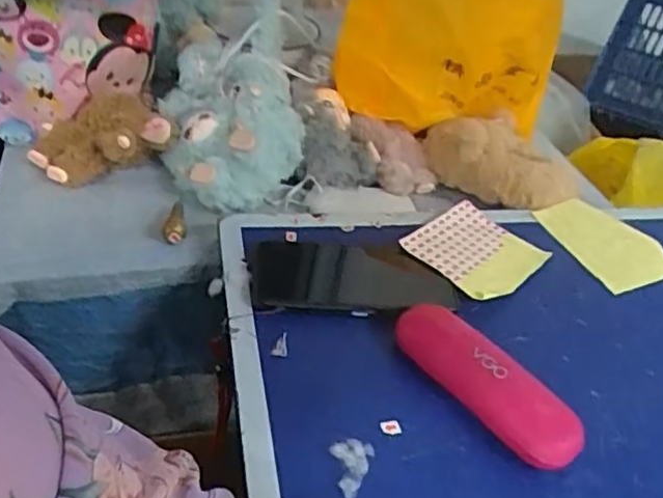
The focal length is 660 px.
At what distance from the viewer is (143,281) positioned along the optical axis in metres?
0.573

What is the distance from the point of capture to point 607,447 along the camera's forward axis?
18.24 inches

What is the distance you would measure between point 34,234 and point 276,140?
231mm

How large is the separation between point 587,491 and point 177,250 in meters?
0.371

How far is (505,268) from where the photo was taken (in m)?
0.579

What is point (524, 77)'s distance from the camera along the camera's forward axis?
0.689m

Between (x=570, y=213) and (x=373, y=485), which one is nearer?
(x=373, y=485)

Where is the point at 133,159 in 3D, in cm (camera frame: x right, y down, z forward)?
(-19.5, -8.8, 65.1)

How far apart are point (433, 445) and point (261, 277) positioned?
0.621ft

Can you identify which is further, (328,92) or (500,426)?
(328,92)

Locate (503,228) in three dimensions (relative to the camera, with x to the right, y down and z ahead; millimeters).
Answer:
(166, -20, 636)

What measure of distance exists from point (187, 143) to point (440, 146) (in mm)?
256

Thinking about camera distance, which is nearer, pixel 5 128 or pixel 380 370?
pixel 380 370

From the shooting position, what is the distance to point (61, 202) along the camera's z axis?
1.968ft

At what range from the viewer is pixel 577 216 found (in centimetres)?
65.3

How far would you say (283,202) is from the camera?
0.656 metres

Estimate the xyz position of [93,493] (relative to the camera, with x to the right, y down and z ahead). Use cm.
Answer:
(-10.0, 10.3, 27.9)

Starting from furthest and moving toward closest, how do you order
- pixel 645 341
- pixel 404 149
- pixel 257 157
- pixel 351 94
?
pixel 351 94, pixel 404 149, pixel 257 157, pixel 645 341

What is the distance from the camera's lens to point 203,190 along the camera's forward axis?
2.034 ft

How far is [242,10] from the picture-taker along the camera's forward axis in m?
0.730

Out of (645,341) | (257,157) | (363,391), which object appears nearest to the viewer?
(363,391)

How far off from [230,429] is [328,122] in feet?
0.992

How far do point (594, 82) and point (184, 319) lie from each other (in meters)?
1.309
